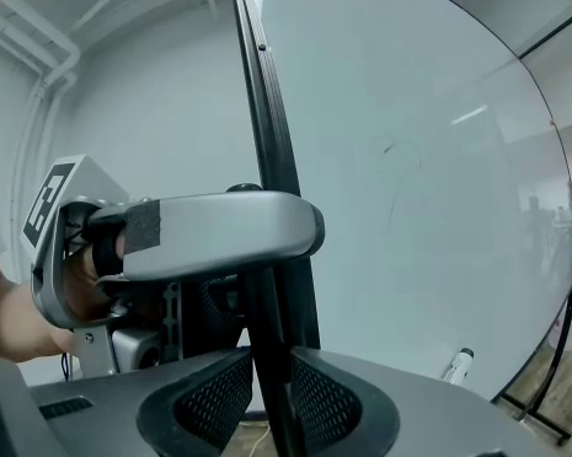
Tell me if the surface at <425, 313> is nearer to the camera than 50 cm.
No
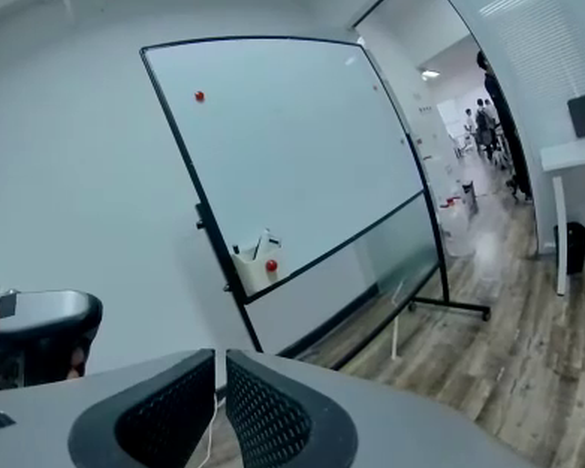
Tell me if the surface at <129, 298> is nearer to the camera than 200 cm.
Yes
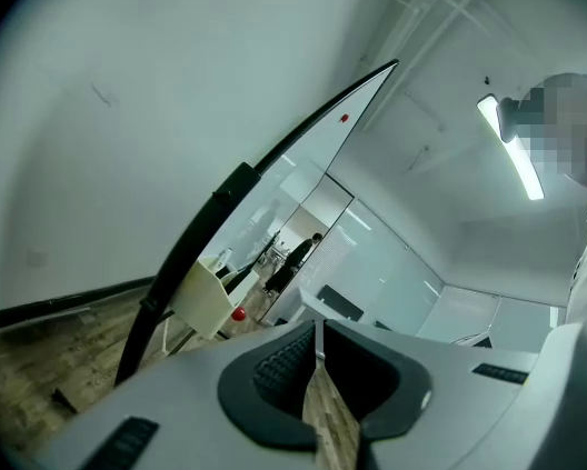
Tell me if the surface at <287, 211> is nearer to the camera than 200 cm.
Yes
